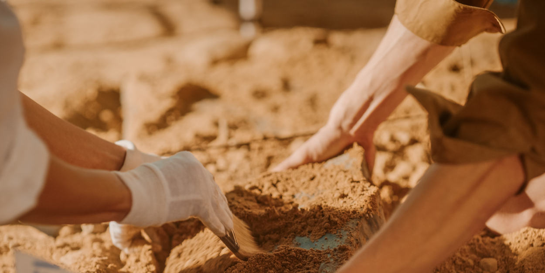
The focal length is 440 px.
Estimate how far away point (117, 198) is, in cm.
45.0
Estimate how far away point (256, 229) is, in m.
0.630
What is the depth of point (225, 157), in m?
0.871
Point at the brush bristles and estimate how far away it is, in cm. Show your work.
Location: (244, 238)
Endpoints: (233, 215), (253, 255)
Apparent size = √((253 − 233)² + (255 − 215)²) = 45 px
Physical size ≈ 6.0 cm
Depth = focal length × physical size ÷ apparent size = 440 × 6.0 ÷ 45 = 58.7 cm
